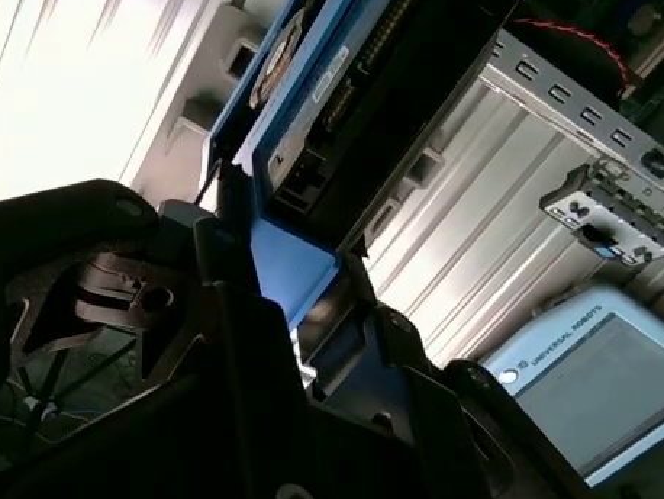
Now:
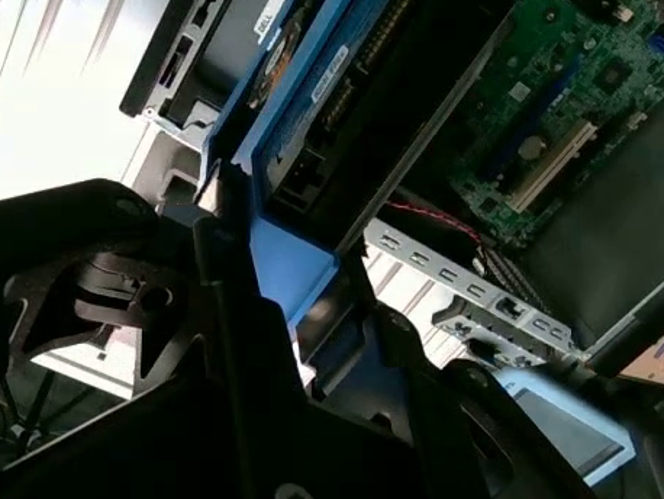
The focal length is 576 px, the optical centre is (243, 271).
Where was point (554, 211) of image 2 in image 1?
[661, 100]
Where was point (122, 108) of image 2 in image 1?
out of view
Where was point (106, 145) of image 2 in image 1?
[160, 23]
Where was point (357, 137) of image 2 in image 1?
moved
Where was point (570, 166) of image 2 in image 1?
out of view
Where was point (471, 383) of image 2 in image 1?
on the gripper
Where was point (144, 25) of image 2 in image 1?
out of view
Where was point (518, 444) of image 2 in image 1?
on the gripper
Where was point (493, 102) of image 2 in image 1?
out of view
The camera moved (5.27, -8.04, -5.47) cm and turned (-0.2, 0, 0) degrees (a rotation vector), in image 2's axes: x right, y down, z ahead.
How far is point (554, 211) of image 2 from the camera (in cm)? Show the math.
Same point in image 1: (661, 100)
Lens distortion: small
Corrected for the turn = (661, 100) rotated by (0.2, 0, 0) degrees = (661, 98)
Parallax in y = 98 - 211 = -113 px
Pixels from centre = 98 - 271 = -173 px
Depth = (focal length * move down - pixels from centre * move ahead) / parallax = (576 * (-8.04) - (-173) * (-5.47)) / (-113) = (-4631.04 - 946.31) / (-113) = -5577.35 / (-113) = 49.4 cm
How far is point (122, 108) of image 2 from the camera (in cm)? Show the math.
Same point in image 1: out of view, so can't triangulate
Depth: about 28.8 cm
